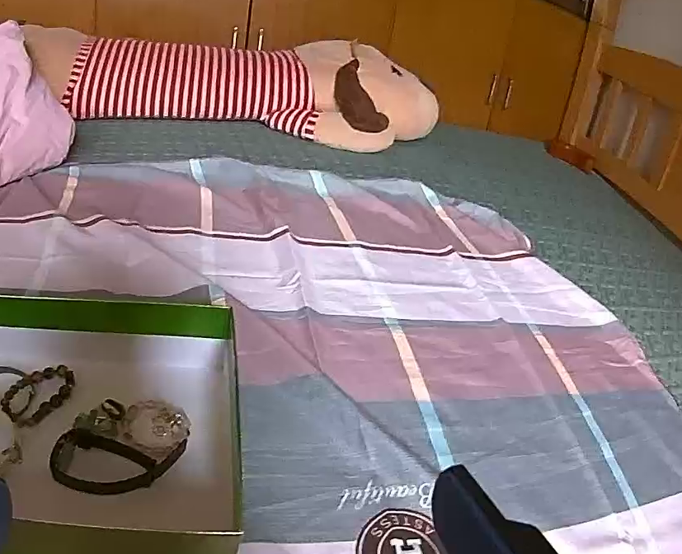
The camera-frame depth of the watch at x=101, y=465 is 326 mm.
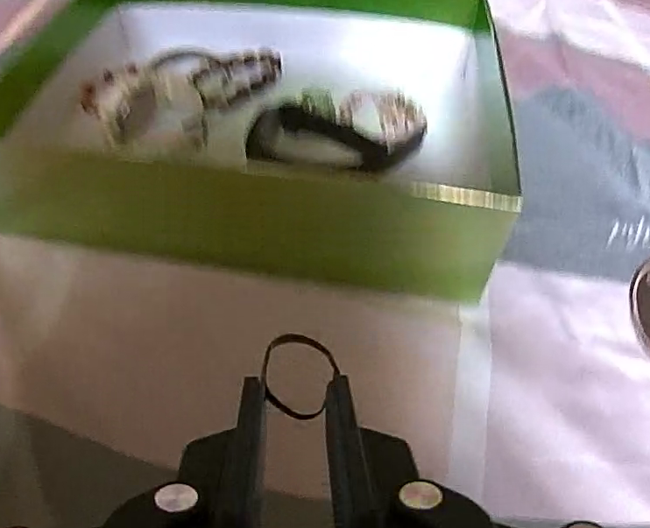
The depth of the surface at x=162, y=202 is 229 mm.
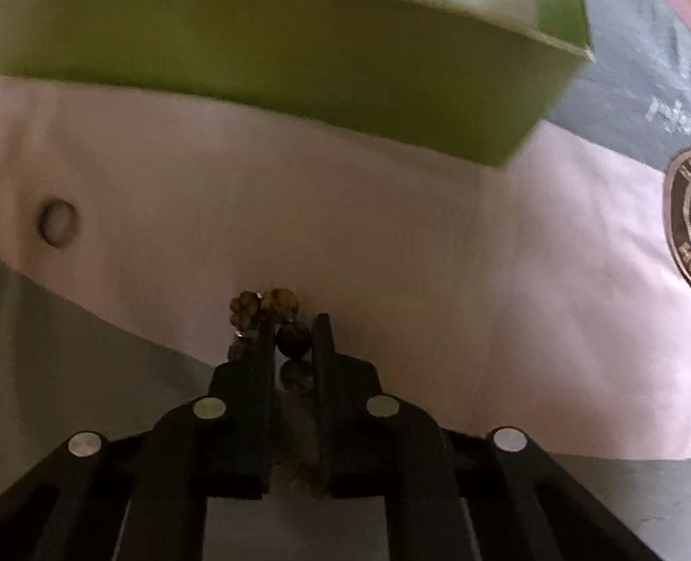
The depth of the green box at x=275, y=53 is 113 mm.
